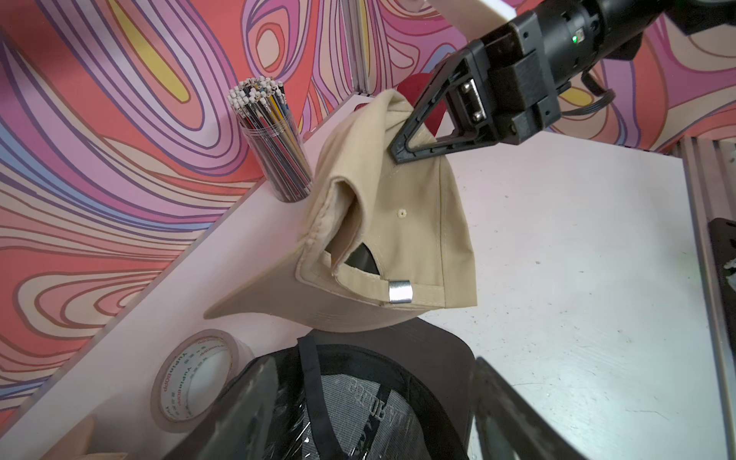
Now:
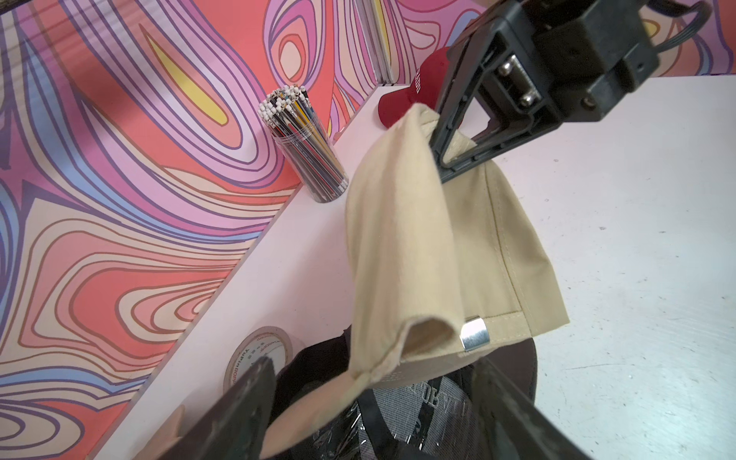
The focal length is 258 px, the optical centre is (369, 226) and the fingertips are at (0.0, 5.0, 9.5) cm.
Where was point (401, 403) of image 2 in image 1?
[349, 416]
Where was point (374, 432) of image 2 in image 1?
[323, 444]
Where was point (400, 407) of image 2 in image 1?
[346, 420]
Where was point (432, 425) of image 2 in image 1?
[376, 438]
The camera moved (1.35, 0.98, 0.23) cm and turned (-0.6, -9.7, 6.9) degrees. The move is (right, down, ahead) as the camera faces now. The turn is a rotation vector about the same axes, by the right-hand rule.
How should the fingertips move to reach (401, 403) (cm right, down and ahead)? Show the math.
Match in image 1: (349, 416)
Lens distortion: small, but non-square pixels can throw off triangulation
Depth: about 27.3 cm
Right of the camera: about 3.4 cm
Down from the camera: about 17.7 cm
Offset = (right, down, depth) - fingertips = (3.4, 17.7, 27.3) - (0.0, 5.0, 9.5) = (3.4, 12.7, 17.8) cm
If I closed now, would that point be between the fingertips? no
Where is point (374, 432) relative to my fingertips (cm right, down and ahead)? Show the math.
Match in image 1: (323, 444)
Lens distortion: small, but non-square pixels can throw off triangulation
Depth: about 20.1 cm
Right of the camera: about 0.4 cm
Down from the camera: about 15.1 cm
Offset = (right, down, depth) - fingertips = (0.4, 15.1, 20.1) - (0.0, 5.0, 9.5) = (0.4, 10.1, 10.6) cm
If I closed now, would that point be between the fingertips? no
